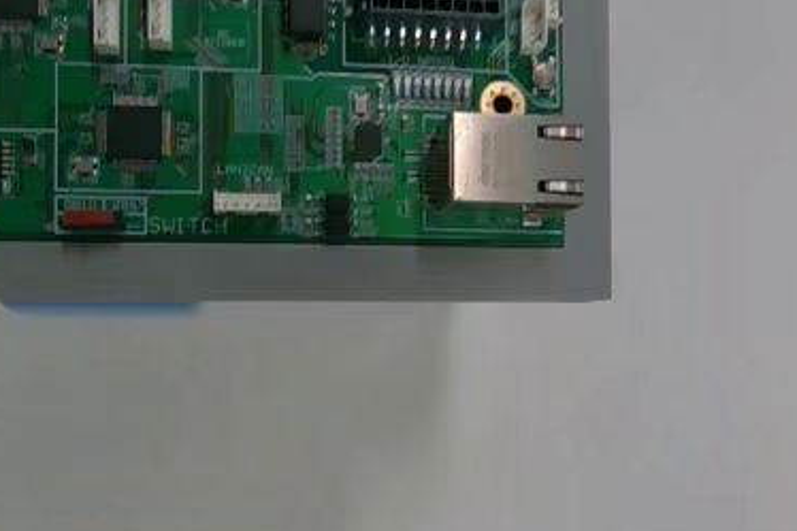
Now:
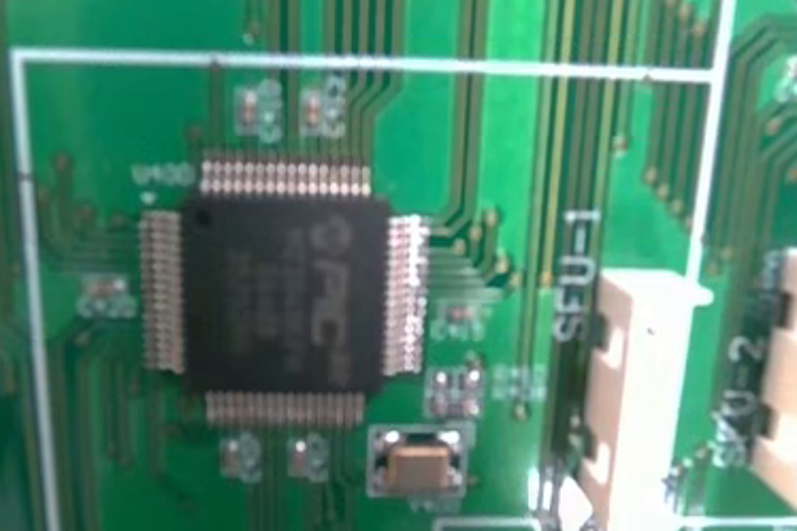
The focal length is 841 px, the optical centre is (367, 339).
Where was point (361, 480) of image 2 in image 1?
[32, 49]
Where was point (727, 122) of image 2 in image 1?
out of view
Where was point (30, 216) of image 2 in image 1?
out of view
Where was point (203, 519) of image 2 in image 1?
out of view
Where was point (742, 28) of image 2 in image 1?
out of view
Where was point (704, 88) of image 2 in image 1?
out of view
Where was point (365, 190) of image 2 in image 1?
out of view
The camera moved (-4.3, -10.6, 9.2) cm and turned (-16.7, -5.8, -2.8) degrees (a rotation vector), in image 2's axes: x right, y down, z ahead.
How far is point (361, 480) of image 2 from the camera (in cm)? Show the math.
Match in image 1: (32, 49)
Lens distortion: small
Corrected for the turn = (32, 49) rotated by (16.7, 5.8, 2.8) degrees = (105, -265)
Shift in y = -265 − 480 = -745 px
Pixels from centre = -265 − 339 = -604 px
Depth = (focal length × move down − pixels from centre × move ahead) / shift = (841 × (-10.6) − (-604) × 9.2) / (-745) = (-8914.6 − (-5556.8)) / (-745) = -3357.8 / (-745) = 4.5 cm
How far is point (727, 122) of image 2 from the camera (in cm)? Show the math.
Match in image 1: out of view, so can't triangulate
Depth by eye ≈ 4.0 cm
